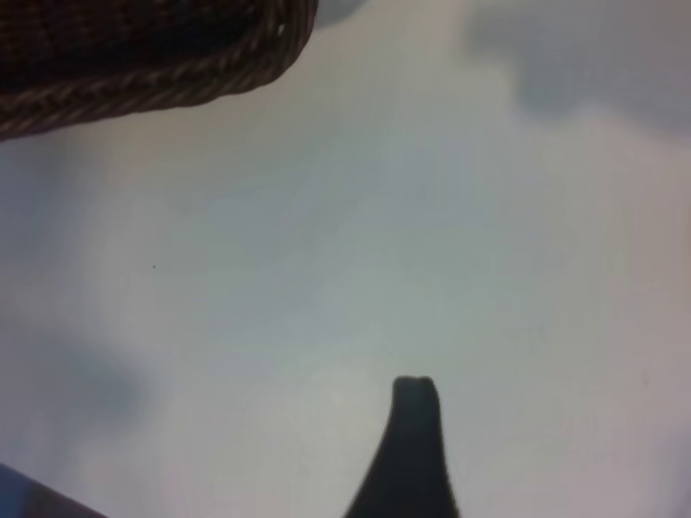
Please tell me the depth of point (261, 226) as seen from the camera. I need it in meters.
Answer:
0.311 m from the camera.
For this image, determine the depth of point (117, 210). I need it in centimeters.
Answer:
32.0 cm or so.
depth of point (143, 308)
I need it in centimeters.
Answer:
Close to 32.3 cm.
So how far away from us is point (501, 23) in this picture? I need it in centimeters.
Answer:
About 29.0 cm.
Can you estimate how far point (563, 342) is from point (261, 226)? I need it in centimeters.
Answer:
They're about 17.6 cm apart.
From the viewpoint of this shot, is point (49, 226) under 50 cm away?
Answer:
Yes
